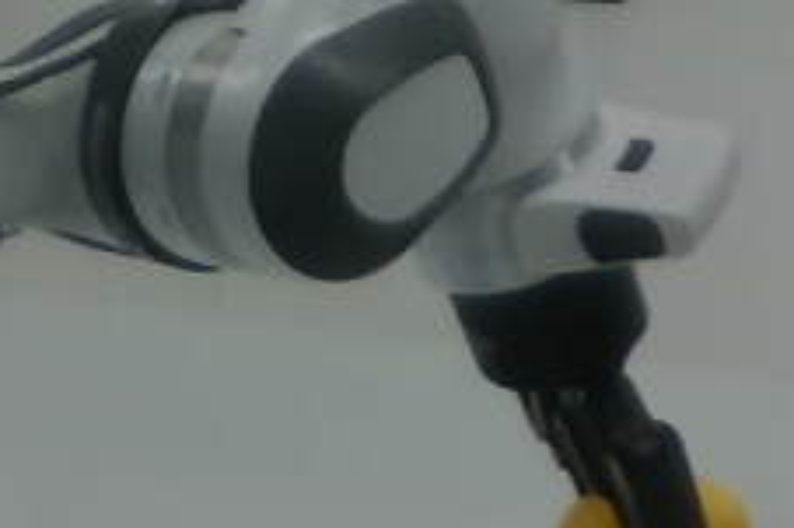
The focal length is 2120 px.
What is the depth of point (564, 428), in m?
0.88
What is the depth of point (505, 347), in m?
0.85
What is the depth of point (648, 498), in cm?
85.1
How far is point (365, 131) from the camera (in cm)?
72.5
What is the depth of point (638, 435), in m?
0.85
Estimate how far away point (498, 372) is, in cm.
86.7
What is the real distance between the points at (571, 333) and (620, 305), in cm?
2.4
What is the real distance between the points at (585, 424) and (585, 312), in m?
0.05
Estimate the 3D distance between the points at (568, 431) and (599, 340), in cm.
5.1
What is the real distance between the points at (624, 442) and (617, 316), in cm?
5.1
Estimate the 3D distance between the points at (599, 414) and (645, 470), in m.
0.03
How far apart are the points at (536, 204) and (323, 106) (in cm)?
12.1
